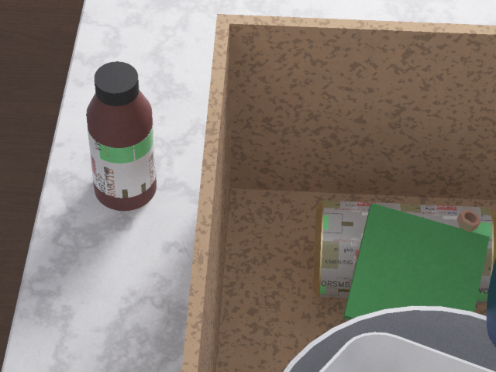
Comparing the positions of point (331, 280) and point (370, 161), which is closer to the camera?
point (331, 280)

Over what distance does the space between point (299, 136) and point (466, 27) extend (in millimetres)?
151

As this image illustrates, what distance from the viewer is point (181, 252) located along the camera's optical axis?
1.192 m

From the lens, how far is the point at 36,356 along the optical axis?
113.5 cm

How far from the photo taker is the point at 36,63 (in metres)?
2.341

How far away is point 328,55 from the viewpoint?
111.6cm

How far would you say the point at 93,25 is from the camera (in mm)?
1339

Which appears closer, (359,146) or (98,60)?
(359,146)

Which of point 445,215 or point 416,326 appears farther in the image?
point 445,215

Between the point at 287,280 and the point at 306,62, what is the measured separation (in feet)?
0.514

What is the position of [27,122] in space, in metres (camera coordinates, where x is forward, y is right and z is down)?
(2.270, -0.297, -0.086)

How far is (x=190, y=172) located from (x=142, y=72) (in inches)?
4.31

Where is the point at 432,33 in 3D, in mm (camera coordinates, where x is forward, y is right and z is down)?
(1095, 120, -99)

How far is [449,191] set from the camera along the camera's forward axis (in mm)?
1215

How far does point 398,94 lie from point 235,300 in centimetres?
18.0

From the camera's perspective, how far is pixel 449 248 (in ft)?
3.615

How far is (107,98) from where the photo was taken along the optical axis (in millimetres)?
1138
